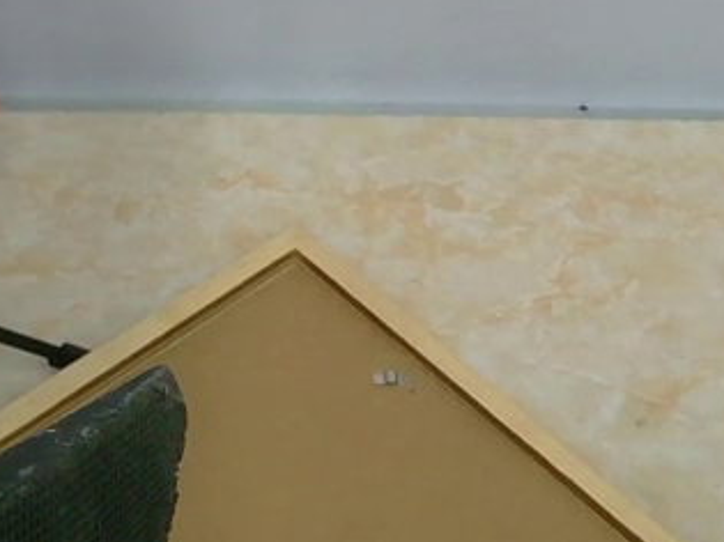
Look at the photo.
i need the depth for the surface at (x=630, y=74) 75 centimeters
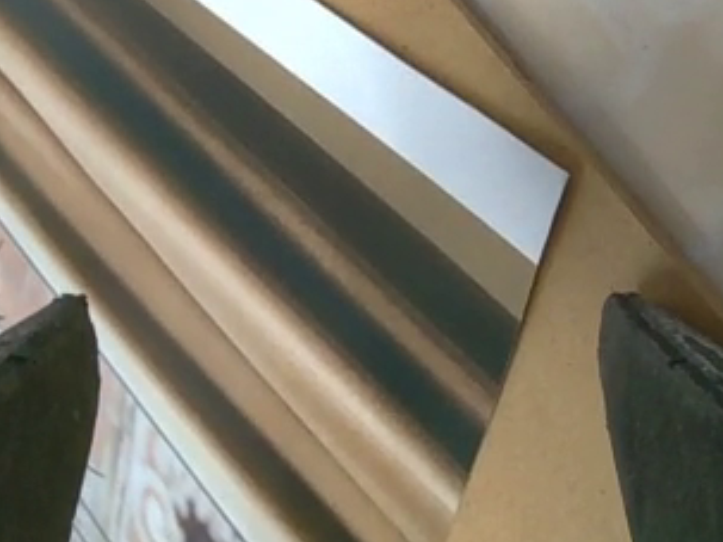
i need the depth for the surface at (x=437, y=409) 19 centimeters
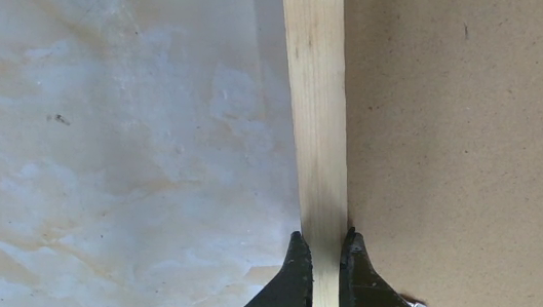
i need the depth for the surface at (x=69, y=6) 13 centimeters
